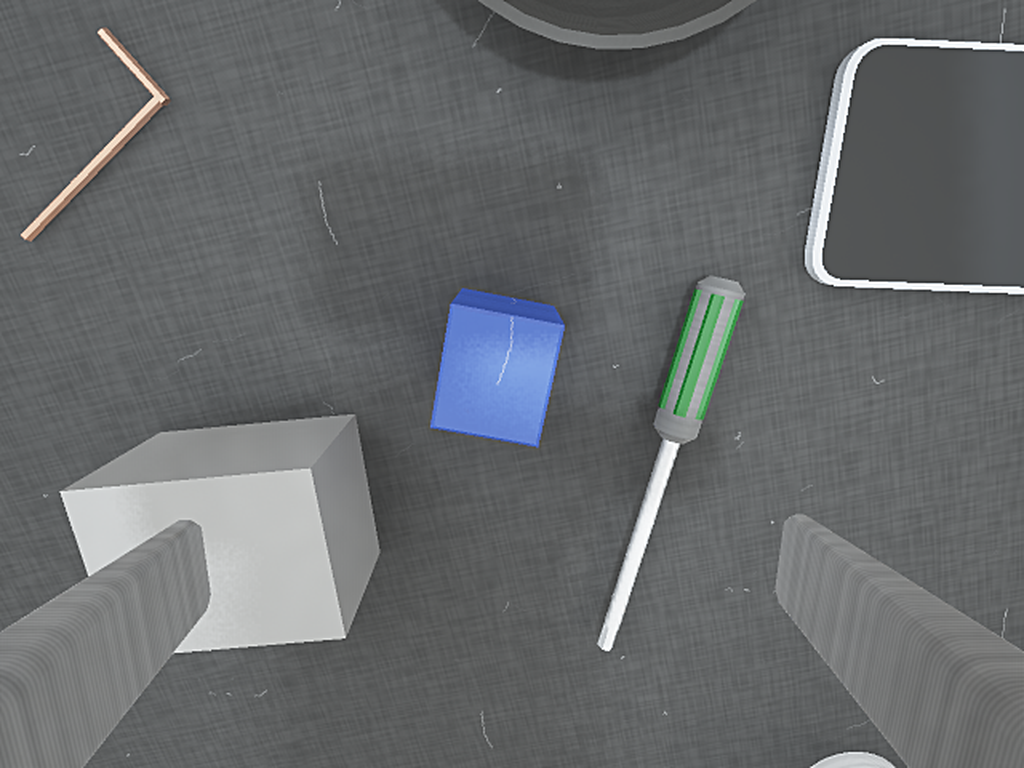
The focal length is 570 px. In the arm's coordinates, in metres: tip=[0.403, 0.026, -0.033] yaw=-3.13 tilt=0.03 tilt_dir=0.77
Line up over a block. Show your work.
Block: pixel (496, 367)
Going straight down, the gripper lands at: (501, 428)
Offset right in the picture ≈ -0.002 m
Offset up in the picture ≈ 0.017 m
Picture right, in the arm's axes = (cos(yaw), sin(yaw)) = (cos(-3.13), sin(-3.13)) = (-1.000, -0.012)
Picture up, in the arm's axes = (-sin(yaw), cos(yaw)) = (0.012, -1.000)
Move = offset right × picture right + offset up × picture up = -0.002 × (-1.000, -0.012) + 0.017 × (0.012, -1.000) = (0.002, -0.017) m
New position = tip + move = (0.403, 0.026) + (0.002, -0.017) = (0.405, 0.009) m
Distance to move = √(0.002² + (-0.017)²) = 0.017 m
Already lined up (within 0.02 m)? 0.017 < 0.02, so yes
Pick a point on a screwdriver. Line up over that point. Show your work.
Screwdriver: pixel (679, 415)
Going straight down, the gripper lands at: (501, 428)
Offset right in the picture ≈ 0.056 m
Offset up in the picture ≈ -0.005 m (measured in the arm's xy plane; from this camera angle, the point appears above the landing spot)
Picture right, in the arm's axes = (cos(yaw), sin(yaw)) = (cos(-3.13), sin(-3.13)) = (-1.000, -0.012)
Picture up, in the arm's axes = (-sin(yaw), cos(yaw)) = (0.012, -1.000)
Move = offset right × picture right + offset up × picture up = 0.056 × (-1.000, -0.012) + (-0.005) × (0.012, -1.000) = (-0.056, 0.004) m
New position = tip + move = (0.403, 0.026) + (-0.056, 0.004) = (0.347, 0.030) m
Distance to move = √((-0.056)² + 0.004²) = 0.056 m
Already lined up (within 0.02 m)? 0.056 ≥ 0.02, so no
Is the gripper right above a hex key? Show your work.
Hex key: pixel (112, 146)
Going straight down, the gripper lands at: (501, 428)
Offset right in the picture ≈ -0.117 m
Offset up in the picture ≈ 0.074 m
Picture right, in the arm's axes = (cos(yaw), sin(yaw)) = (cos(-3.13), sin(-3.13)) = (-1.000, -0.012)
Picture up, in the arm's axes = (-sin(yaw), cos(yaw)) = (0.012, -1.000)
Move = offset right × picture right + offset up × picture up = -0.117 × (-1.000, -0.012) + 0.074 × (0.012, -1.000) = (0.118, -0.073) m
New position = tip + move = (0.403, 0.026) + (0.118, -0.073) = (0.521, -0.047) m
Distance to move = √(0.118² + (-0.073)²) = 0.139 m
Lined up (within 0.02 m)? 0.139 ≥ 0.02, so no
